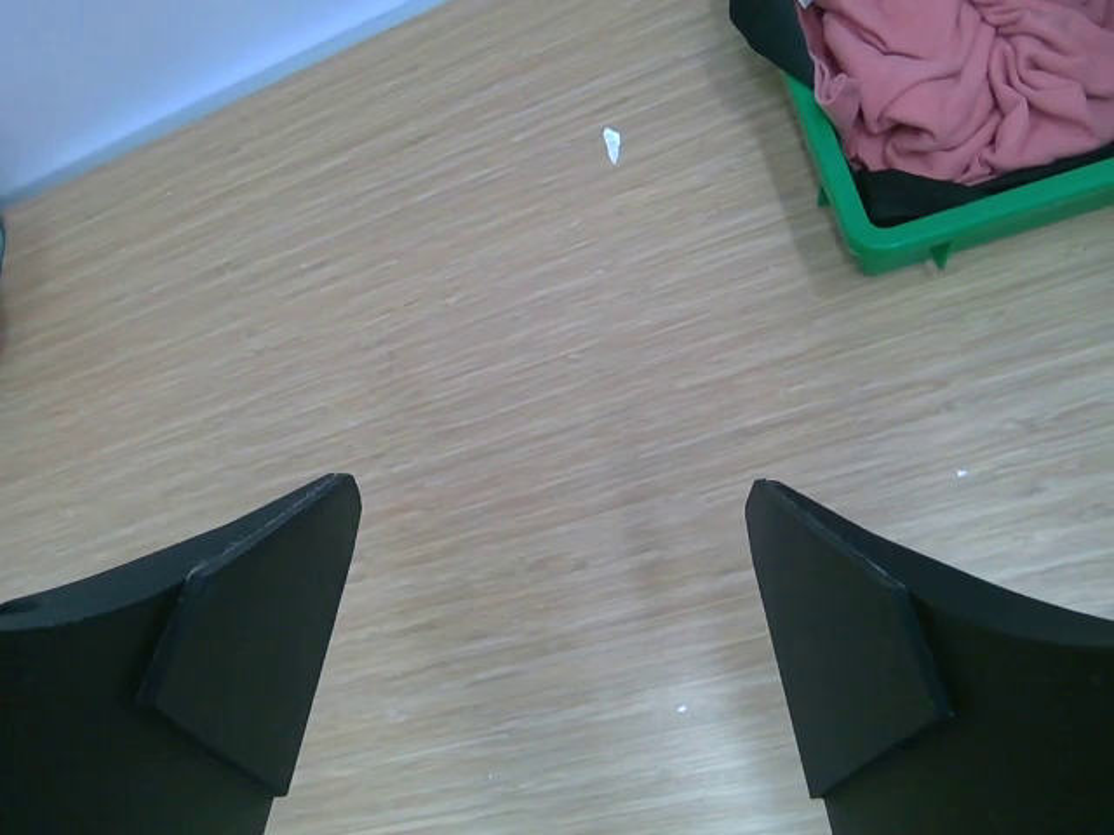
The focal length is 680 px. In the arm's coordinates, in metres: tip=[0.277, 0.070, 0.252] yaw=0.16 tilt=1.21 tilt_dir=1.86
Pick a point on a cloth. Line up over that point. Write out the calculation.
Cloth: pixel (958, 91)
Spot straight below the gripper: (695, 583)
Offset right in the picture ≈ 0.157 m
Offset up in the picture ≈ 0.245 m
Picture right, in the arm's axes = (cos(yaw), sin(yaw)) = (cos(0.16), sin(0.16)) = (0.987, 0.159)
Picture up, in the arm's axes = (-sin(yaw), cos(yaw)) = (-0.159, 0.987)
Move = offset right × picture right + offset up × picture up = 0.157 × (0.987, 0.159) + 0.245 × (-0.159, 0.987) = (0.116, 0.267) m
New position = tip + move = (0.277, 0.070) + (0.116, 0.267) = (0.393, 0.337) m
Distance to move = √(0.116² + 0.267²) = 0.291 m
Lined up before moving (within 0.02 m)? 0.291 ≥ 0.02, so no
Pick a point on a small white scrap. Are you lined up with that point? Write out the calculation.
Small white scrap: pixel (613, 140)
Spot straight below the gripper: (695, 583)
Offset right in the picture ≈ -0.037 m
Offset up in the picture ≈ 0.289 m
Picture right, in the arm's axes = (cos(yaw), sin(yaw)) = (cos(0.16), sin(0.16)) = (0.987, 0.159)
Picture up, in the arm's axes = (-sin(yaw), cos(yaw)) = (-0.159, 0.987)
Move = offset right × picture right + offset up × picture up = -0.037 × (0.987, 0.159) + 0.289 × (-0.159, 0.987) = (-0.082, 0.279) m
New position = tip + move = (0.277, 0.070) + (-0.082, 0.279) = (0.195, 0.349) m
Distance to move = √((-0.082)² + 0.279²) = 0.291 m
Lined up (within 0.02 m)? 0.291 ≥ 0.02, so no
